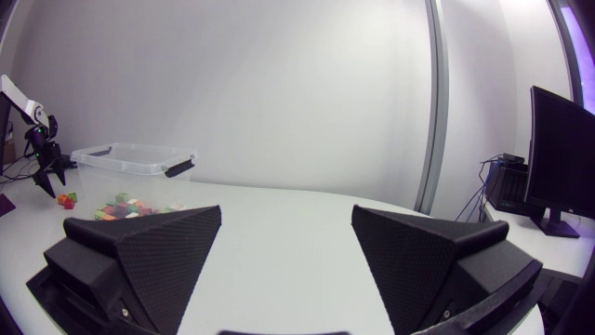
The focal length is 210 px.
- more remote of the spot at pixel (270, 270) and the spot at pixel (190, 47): spot at pixel (190, 47)
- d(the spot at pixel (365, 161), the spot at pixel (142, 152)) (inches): 31.3
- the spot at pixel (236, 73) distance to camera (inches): 29.0
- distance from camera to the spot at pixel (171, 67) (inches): 27.7
